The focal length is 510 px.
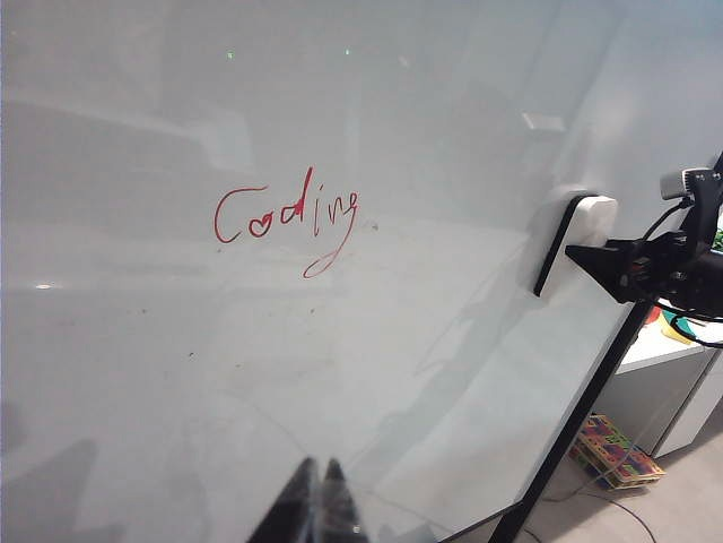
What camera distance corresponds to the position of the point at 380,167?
36.0cm

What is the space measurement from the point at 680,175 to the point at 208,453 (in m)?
0.48

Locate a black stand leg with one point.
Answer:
(575, 430)

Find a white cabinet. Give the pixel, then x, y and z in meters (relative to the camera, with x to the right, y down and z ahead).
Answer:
[665,384], at (0.925, 0.349, 1.619)

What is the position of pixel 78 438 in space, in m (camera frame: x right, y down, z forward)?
(-0.183, 0.103, 0.322)

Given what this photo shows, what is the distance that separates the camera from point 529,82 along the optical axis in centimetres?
40.3

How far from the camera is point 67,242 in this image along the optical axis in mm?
268

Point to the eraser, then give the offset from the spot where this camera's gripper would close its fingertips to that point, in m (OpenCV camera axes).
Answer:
(575,222), offset (0.218, -0.090, 0.431)

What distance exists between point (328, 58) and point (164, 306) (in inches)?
7.02

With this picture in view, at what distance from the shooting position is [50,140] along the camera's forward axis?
9.56 inches

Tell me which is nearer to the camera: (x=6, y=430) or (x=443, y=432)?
(x=6, y=430)

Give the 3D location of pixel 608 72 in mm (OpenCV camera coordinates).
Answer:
(208, -175, 453)

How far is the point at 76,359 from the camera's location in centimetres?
29.8

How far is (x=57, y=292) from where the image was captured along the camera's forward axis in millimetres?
276

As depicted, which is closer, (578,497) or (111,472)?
(111,472)

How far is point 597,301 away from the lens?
0.66 metres

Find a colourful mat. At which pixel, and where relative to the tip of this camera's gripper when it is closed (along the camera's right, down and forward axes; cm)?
[615, 446], offset (77.7, 50.7, 152.8)

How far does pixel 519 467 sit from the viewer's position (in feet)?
2.54

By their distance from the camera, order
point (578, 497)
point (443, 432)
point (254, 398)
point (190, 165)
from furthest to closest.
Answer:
point (578, 497)
point (443, 432)
point (254, 398)
point (190, 165)

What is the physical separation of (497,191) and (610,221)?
17.9 centimetres

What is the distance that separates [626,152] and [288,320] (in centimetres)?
39.6
